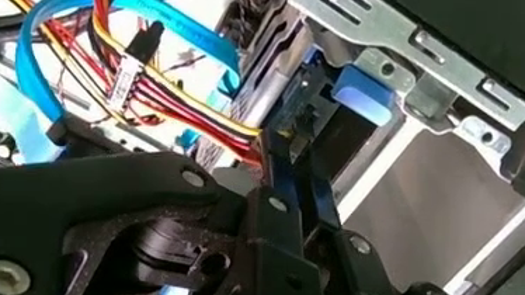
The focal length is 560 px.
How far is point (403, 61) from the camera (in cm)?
15.2
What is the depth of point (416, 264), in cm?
23.8
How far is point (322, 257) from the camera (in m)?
0.126
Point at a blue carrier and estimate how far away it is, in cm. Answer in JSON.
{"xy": [358, 100], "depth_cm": 15.1}
